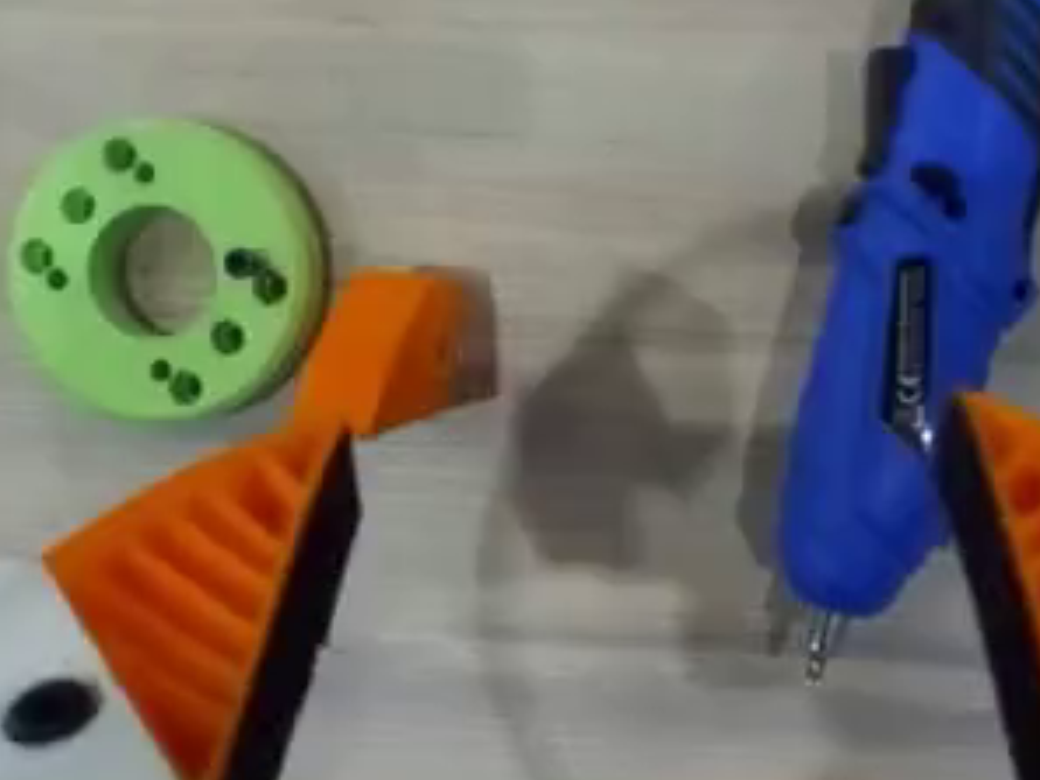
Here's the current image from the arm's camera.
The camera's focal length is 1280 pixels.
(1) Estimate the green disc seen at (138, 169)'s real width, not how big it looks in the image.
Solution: The green disc seen at (138, 169): about 0.091 m.
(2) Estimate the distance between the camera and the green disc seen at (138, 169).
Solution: About 0.366 m from the camera.
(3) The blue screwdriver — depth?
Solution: It's about 0.328 m away.
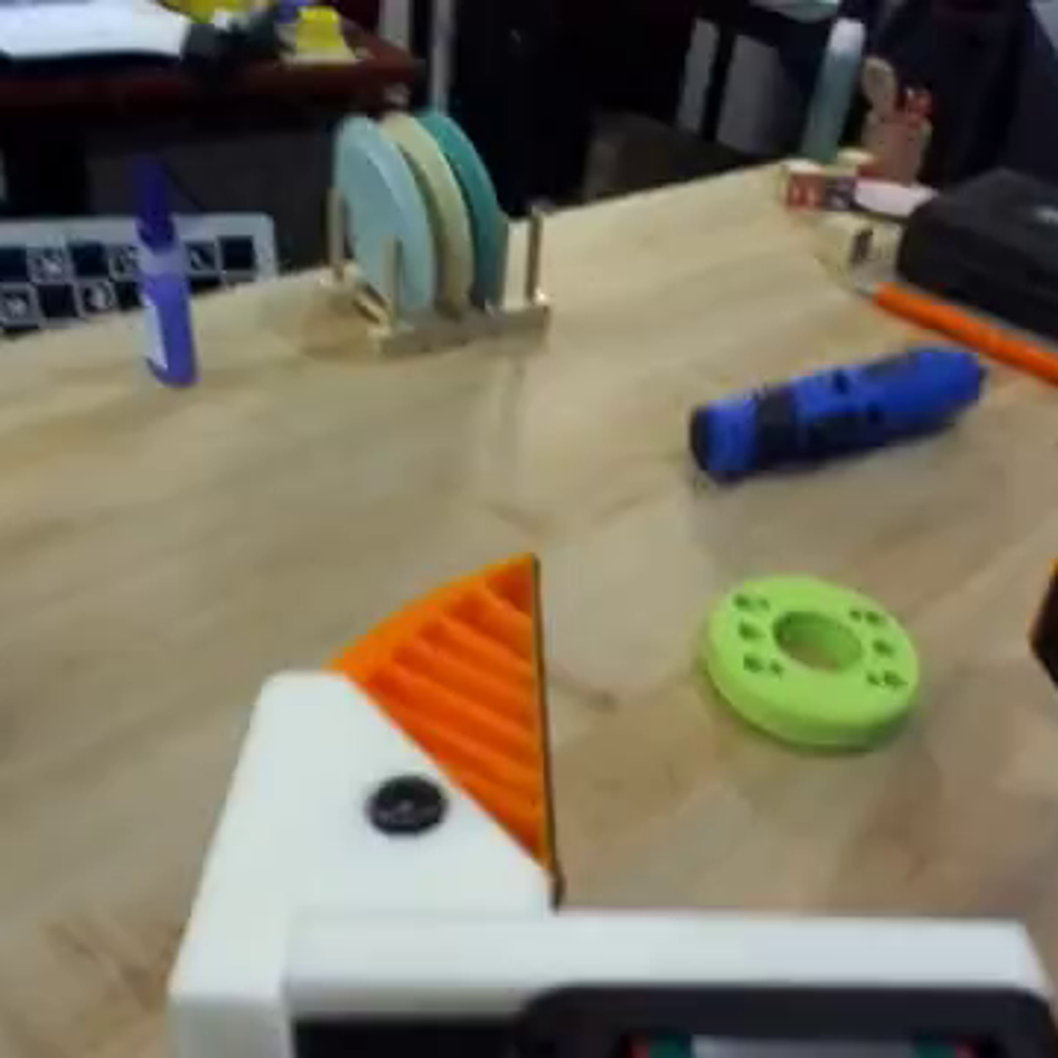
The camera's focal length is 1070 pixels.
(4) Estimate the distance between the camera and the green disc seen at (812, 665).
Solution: About 0.465 m from the camera.
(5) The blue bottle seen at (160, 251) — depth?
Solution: It's about 0.552 m away.
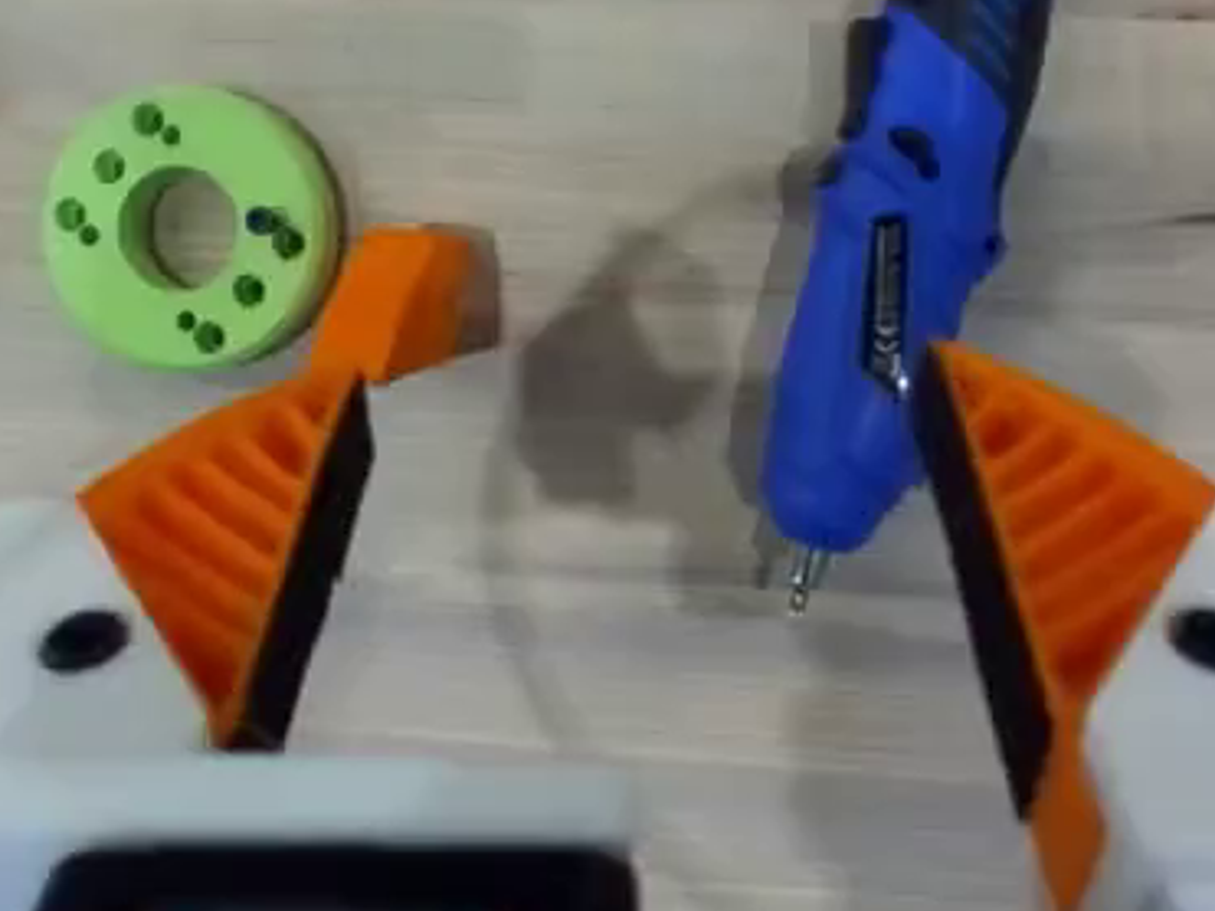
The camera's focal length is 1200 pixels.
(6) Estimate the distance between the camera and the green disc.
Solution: About 0.370 m from the camera.
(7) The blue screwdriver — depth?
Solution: It's about 0.328 m away.
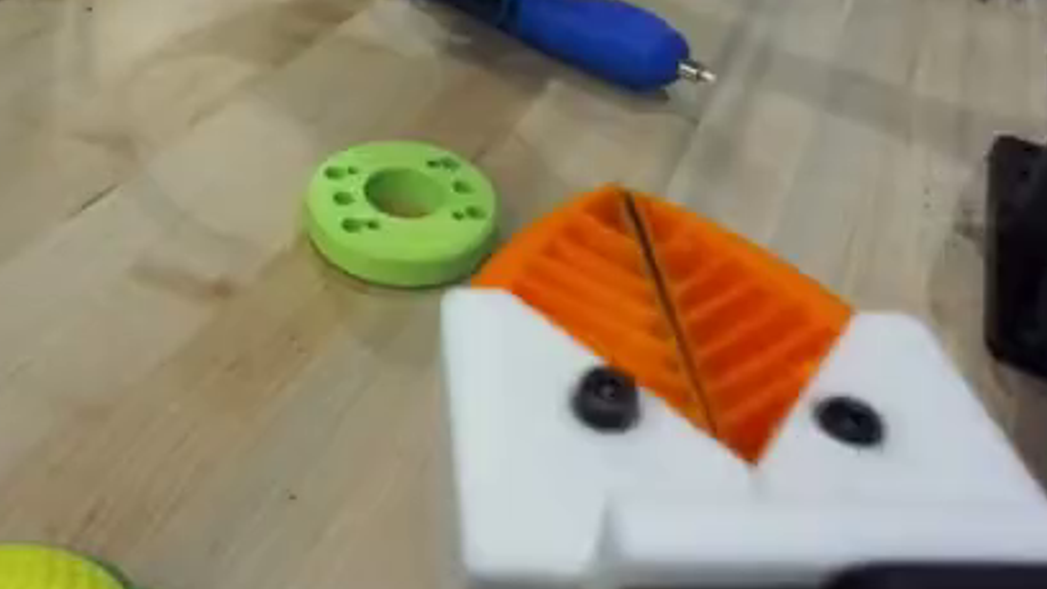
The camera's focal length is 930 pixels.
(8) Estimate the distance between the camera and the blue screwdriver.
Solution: About 0.550 m from the camera.
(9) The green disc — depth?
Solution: It's about 0.448 m away.
